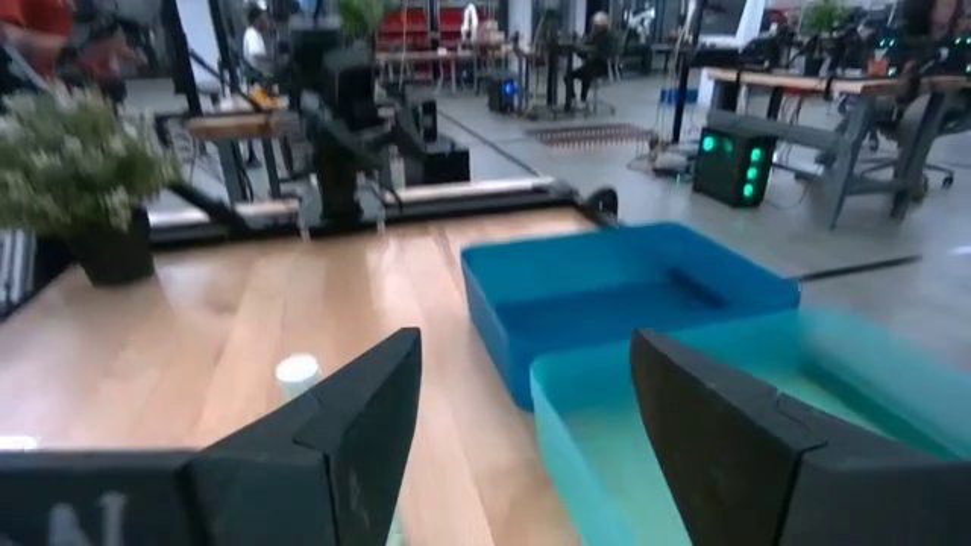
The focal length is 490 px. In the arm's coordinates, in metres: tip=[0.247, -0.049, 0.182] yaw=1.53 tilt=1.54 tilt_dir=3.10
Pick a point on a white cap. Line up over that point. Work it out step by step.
White cap: at (298, 370)
Going straight down, the gripper lands: below the picture
Gap right in the picture: about -0.140 m
Gap up in the picture: about 0.181 m
Picture right, in the arm's axes = (cos(yaw), sin(yaw)) = (cos(1.53), sin(1.53)) = (0.041, 0.999)
Picture up, in the arm's axes = (-sin(yaw), cos(yaw)) = (-0.999, 0.041)
Move = gap right * picture right + gap up * picture up = -0.140 * (0.041, 0.999) + 0.181 * (-0.999, 0.041) = (-0.187, -0.132) m
Goal = tip + move = (0.247, -0.049) + (-0.187, -0.132) = (0.060, -0.181) m
Distance to move = sqrt((-0.187)^2 + (-0.132)^2) = 0.229 m
Lined up already (within 0.02 m)? 0.229 >= 0.02, so no
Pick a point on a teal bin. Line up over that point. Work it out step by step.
Teal bin: at (835, 361)
Going straight down, the gripper lands: below the picture
Gap right in the picture: about 0.253 m
Gap up in the picture: about 0.222 m
Picture right, in the arm's axes = (cos(yaw), sin(yaw)) = (cos(1.53), sin(1.53)) = (0.041, 0.999)
Picture up, in the arm's axes = (-sin(yaw), cos(yaw)) = (-0.999, 0.041)
Move = gap right * picture right + gap up * picture up = 0.253 * (0.041, 0.999) + 0.222 * (-0.999, 0.041) = (-0.211, 0.262) m
Goal = tip + move = (0.247, -0.049) + (-0.211, 0.262) = (0.036, 0.213) m
Distance to move = sqrt((-0.211)^2 + 0.262^2) = 0.336 m
Lined up already (within 0.02 m)? 0.336 >= 0.02, so no
